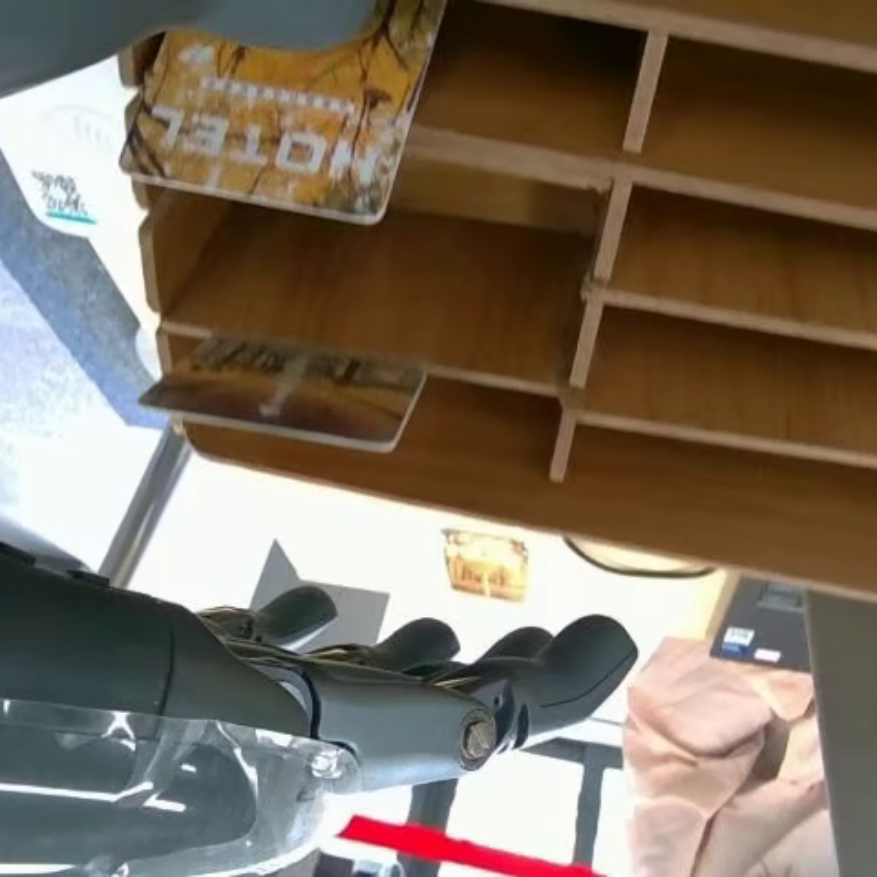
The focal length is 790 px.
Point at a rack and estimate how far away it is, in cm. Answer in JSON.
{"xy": [812, 364], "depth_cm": 18.2}
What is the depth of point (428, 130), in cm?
15.2
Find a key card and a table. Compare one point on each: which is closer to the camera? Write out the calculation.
Key card: pixel (273, 103), depth ≈ 15.1 cm
Table: pixel (373, 521), depth ≈ 53.1 cm
Depths: 15.1 < 53.1
Closer to the camera: key card
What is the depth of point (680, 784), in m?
0.841
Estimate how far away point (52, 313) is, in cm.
173.1
